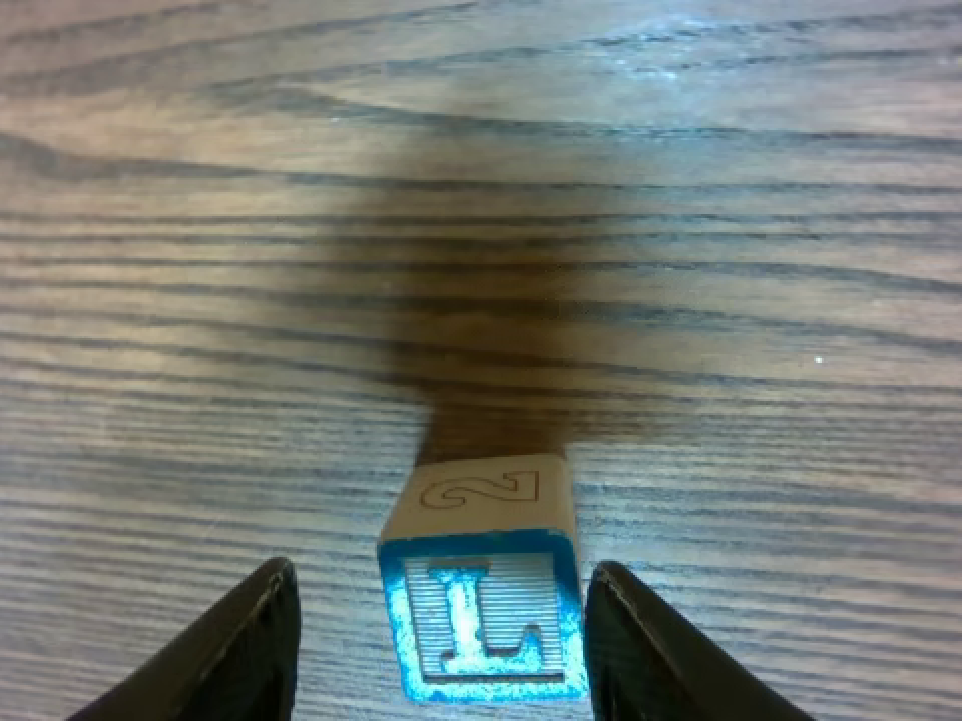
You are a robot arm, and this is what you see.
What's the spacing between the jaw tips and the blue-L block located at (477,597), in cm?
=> 0.6
